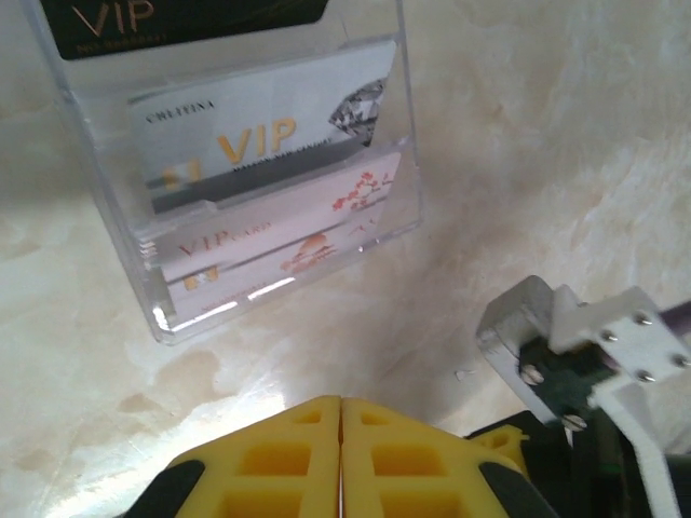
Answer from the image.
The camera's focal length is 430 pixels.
How much should the claw move across and up or down to aim at the dark card seen at (90, 27)?
A) 2.7 inches right, 3.1 inches up
B) 2.7 inches left, 3.1 inches down
C) 2.7 inches right, 3.1 inches down
D) 2.7 inches left, 3.1 inches up

D

The dark card seen at (90, 27) — how far ahead of the fingertips along the approach axis?
A) 0.7 inches
B) 2.3 inches
C) 1.3 inches

B

